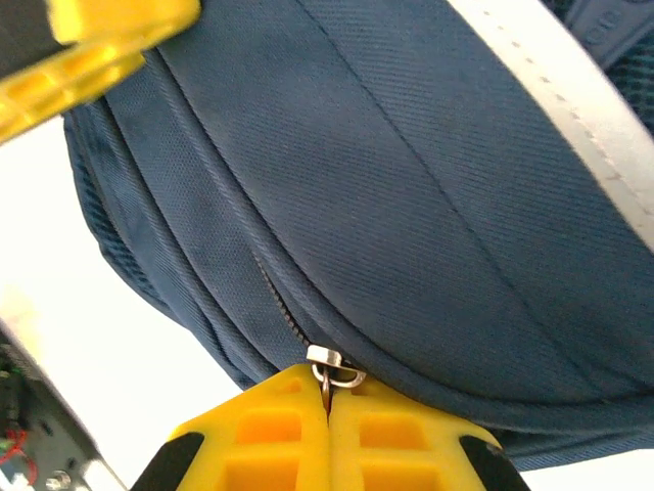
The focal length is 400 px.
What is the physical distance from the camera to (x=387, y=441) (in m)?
0.071

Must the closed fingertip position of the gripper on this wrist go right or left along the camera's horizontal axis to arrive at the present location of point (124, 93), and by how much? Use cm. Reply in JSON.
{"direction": "left", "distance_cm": 5.4}

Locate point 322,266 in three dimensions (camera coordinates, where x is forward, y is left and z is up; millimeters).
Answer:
(85, 1, -4)

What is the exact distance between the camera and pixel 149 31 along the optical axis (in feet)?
0.269

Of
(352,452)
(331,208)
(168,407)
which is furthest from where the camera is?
(168,407)

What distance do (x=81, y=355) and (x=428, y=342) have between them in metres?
0.307

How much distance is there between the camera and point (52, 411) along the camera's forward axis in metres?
0.314

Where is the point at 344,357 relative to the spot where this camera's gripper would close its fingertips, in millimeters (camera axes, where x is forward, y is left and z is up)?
(-11, -3, 11)

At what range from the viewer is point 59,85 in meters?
0.079

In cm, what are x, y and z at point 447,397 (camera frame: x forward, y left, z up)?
(7.3, -2.2, -2.8)

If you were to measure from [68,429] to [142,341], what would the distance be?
111 mm

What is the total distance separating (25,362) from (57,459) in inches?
3.23

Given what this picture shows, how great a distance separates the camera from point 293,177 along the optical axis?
0.085 m

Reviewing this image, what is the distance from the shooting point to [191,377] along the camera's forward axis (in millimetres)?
261

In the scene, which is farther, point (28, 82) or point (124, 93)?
point (124, 93)

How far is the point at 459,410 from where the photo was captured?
7.2cm

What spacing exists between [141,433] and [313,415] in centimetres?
26.8

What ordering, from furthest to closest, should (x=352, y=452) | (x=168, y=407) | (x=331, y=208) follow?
1. (x=168, y=407)
2. (x=331, y=208)
3. (x=352, y=452)

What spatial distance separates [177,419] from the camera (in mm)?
267

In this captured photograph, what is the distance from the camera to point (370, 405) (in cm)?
7.3

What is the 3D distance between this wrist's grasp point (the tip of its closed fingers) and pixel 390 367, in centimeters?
2.2

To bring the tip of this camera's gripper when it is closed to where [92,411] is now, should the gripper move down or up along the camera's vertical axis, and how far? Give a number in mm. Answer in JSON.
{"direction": "down", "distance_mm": 91}

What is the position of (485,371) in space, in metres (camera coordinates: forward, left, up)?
(0.076, -0.031, -0.024)

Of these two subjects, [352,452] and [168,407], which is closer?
[352,452]

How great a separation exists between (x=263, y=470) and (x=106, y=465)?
312 mm

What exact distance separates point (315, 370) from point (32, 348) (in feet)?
1.125
